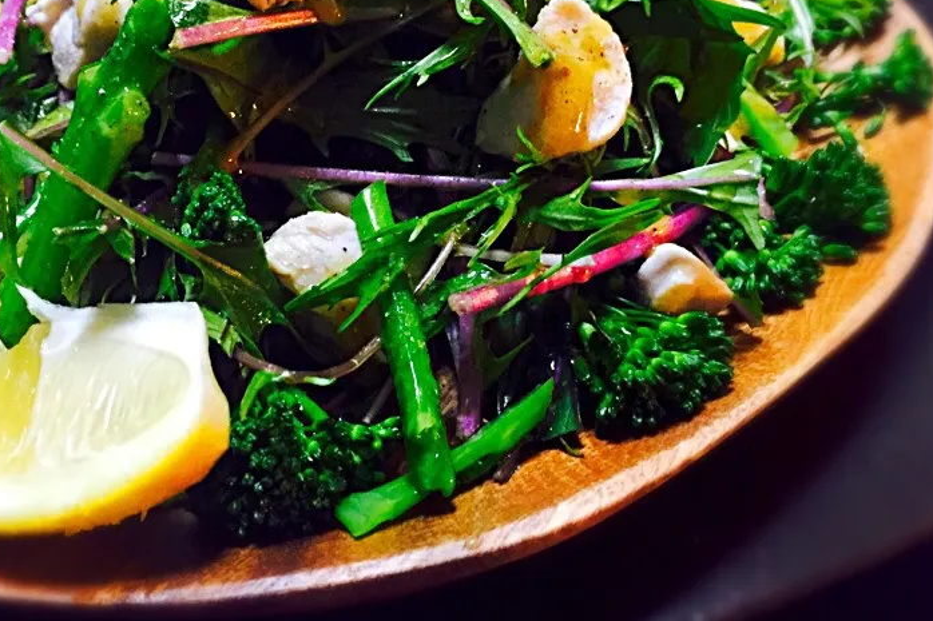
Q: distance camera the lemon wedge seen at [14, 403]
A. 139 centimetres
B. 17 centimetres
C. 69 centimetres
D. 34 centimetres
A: B
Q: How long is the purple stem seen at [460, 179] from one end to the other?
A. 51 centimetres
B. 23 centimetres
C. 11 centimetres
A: C
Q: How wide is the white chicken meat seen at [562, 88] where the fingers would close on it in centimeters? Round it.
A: 2 centimetres.
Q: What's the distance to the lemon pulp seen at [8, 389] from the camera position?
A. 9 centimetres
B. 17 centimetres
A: B
